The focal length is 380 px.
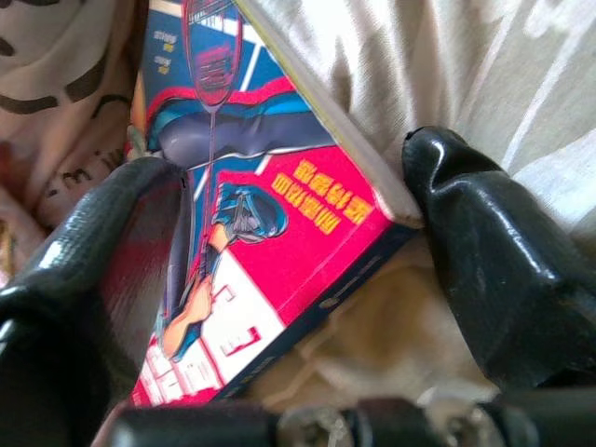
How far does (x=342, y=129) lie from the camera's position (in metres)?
0.091

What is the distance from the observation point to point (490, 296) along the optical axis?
0.065 m

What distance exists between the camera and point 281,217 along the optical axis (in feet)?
0.348

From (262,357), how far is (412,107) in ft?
0.279

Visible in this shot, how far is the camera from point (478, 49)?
0.087 meters

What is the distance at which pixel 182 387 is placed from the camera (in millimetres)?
150

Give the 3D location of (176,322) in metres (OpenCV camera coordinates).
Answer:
(-0.049, 0.042, 0.154)

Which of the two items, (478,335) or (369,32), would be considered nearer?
(478,335)

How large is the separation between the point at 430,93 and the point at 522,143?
0.085 ft

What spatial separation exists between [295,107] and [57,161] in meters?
0.168

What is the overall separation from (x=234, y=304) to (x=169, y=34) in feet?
0.390

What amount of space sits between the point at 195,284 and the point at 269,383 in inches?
1.84

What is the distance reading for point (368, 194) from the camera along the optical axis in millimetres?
84

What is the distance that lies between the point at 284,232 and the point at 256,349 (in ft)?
0.127

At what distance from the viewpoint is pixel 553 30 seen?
2.99 inches

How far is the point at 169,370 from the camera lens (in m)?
0.159

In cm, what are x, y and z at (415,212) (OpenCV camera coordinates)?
(2.6, -0.2, 7.9)

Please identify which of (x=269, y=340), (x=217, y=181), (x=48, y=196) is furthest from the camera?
(x=48, y=196)

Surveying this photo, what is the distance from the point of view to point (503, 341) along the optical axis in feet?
0.208

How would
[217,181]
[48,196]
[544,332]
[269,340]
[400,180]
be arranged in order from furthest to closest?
1. [48,196]
2. [217,181]
3. [269,340]
4. [400,180]
5. [544,332]

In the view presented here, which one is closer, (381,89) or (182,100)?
(381,89)

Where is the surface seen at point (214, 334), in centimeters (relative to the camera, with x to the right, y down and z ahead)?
(-2.8, 4.1, 13.3)
